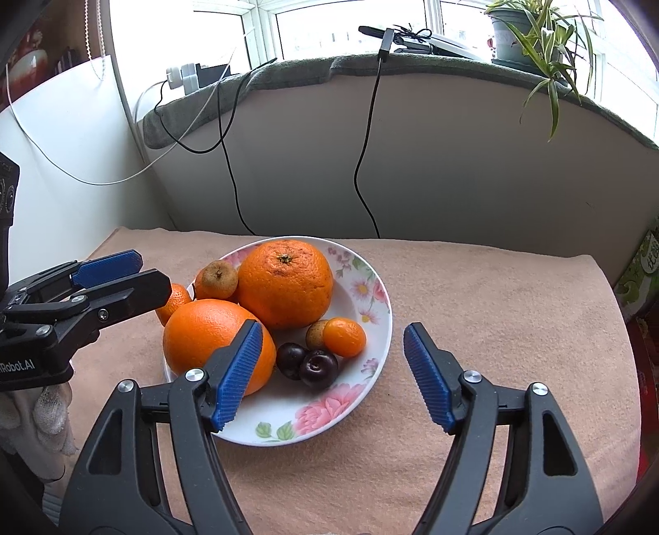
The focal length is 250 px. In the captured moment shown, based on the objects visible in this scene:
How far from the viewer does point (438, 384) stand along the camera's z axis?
0.237ft

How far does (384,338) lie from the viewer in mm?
150

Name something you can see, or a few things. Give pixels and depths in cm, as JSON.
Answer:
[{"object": "peach cloth", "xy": [494, 329], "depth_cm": 16.9}, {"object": "flowered white plate", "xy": [268, 436], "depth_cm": 11.5}, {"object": "kumquat", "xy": [344, 338], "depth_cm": 14.7}, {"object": "small brown fruit", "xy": [315, 333], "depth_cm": 16.5}]

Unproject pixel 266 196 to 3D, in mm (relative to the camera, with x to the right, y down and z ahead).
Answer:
(-111, -109, 420)

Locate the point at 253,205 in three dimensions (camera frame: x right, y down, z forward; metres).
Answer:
(-0.141, -0.098, 0.439)

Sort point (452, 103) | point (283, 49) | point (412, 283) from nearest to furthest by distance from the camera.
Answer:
point (412, 283) → point (452, 103) → point (283, 49)

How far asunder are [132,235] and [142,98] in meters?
0.326

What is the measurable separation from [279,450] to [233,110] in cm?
40.7

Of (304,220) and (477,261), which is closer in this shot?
(477,261)

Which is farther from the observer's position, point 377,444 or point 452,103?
point 452,103

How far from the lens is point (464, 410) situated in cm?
6.1

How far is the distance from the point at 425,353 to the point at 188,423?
3.31 inches

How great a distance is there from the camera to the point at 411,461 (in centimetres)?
11.3

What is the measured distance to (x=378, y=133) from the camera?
30.9 cm

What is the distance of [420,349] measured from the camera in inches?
3.64

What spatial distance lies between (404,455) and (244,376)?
0.114 m

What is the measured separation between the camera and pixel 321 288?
0.566 ft

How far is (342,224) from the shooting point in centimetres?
42.2
